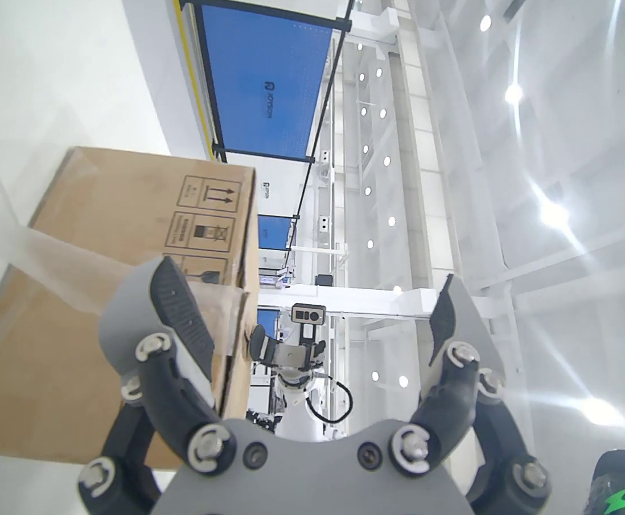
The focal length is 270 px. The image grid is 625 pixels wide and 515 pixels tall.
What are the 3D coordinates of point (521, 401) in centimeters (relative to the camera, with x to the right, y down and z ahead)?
(340.1, 235.6, 415.1)

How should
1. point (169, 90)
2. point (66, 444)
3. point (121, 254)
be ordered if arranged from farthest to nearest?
point (169, 90) > point (121, 254) > point (66, 444)

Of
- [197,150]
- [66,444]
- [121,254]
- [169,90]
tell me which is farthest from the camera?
[197,150]

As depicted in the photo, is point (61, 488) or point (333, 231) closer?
point (61, 488)

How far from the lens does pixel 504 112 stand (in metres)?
4.55

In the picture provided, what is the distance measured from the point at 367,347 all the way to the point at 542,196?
497.7 centimetres

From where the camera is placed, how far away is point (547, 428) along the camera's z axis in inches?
145.72

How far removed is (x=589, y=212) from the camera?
3.35 metres

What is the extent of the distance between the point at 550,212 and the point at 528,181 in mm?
646

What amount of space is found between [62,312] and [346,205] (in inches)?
296.74

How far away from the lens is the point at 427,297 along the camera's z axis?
212.41 inches

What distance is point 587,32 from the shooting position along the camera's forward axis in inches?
118.28

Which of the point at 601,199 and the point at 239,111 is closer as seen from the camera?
the point at 239,111

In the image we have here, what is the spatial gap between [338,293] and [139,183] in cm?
582.0

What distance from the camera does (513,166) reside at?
14.660 feet

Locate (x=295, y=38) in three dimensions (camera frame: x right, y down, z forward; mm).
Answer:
(-134, -1638, 2014)

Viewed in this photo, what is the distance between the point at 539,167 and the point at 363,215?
401.4 centimetres

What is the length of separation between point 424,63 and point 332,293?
572.2 centimetres

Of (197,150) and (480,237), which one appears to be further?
(480,237)

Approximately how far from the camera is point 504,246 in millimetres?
4681

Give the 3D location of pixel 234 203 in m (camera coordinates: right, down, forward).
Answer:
(-0.067, -0.047, 0.238)

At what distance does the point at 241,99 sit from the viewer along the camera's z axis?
2.51m

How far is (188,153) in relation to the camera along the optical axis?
7.587 ft
